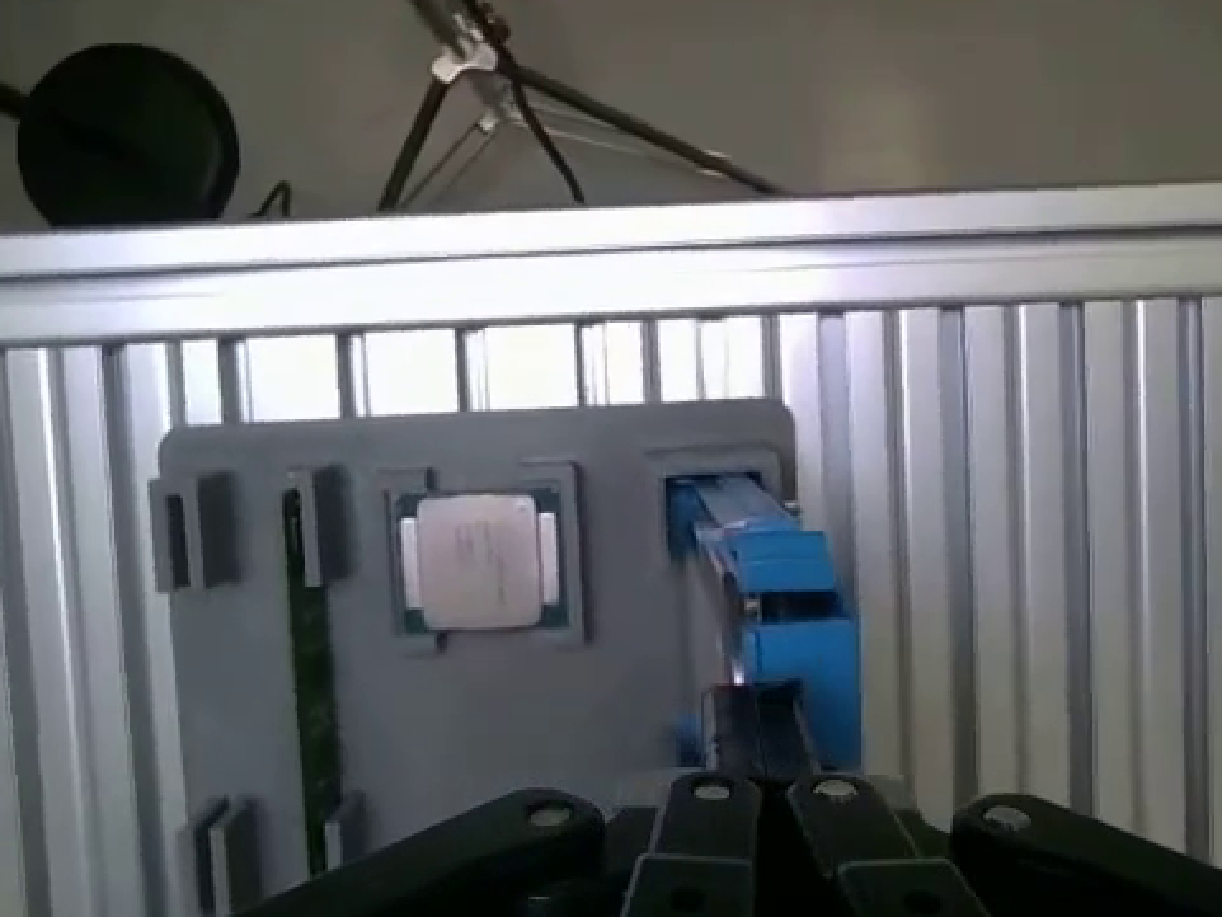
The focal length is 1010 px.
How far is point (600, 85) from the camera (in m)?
1.135
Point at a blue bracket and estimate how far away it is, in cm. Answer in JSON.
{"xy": [791, 613], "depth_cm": 18.3}
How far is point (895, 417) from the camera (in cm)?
33.4
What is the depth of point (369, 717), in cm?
32.8
